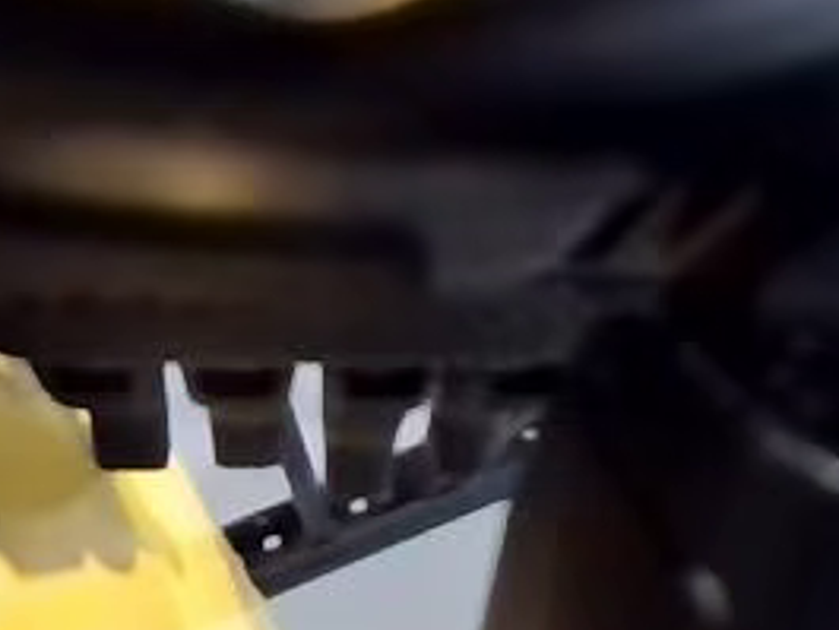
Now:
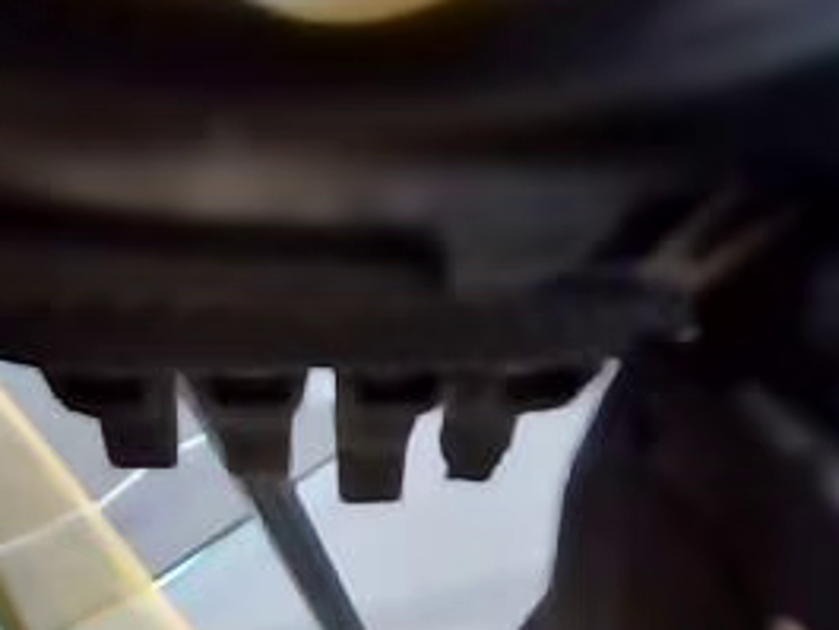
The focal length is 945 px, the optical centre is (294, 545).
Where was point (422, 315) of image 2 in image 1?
on the gripper
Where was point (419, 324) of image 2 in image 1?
on the gripper
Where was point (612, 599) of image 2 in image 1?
on the gripper
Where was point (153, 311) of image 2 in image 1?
on the gripper
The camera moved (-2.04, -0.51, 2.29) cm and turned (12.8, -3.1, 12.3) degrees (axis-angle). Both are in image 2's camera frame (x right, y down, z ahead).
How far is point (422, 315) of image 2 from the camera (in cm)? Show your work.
Match in image 1: it moves with the camera, so can't triangulate
Depth ≈ 6.0 cm
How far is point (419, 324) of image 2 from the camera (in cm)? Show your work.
Match in image 1: it moves with the camera, so can't triangulate
Depth ≈ 6.1 cm
